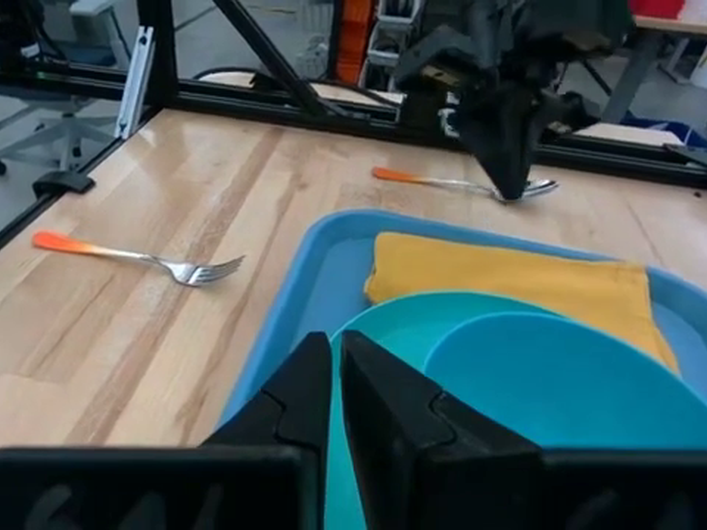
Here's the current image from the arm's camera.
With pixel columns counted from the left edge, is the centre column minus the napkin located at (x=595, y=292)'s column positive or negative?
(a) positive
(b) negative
(b) negative
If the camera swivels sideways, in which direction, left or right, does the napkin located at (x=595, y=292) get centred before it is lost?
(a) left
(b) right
(b) right
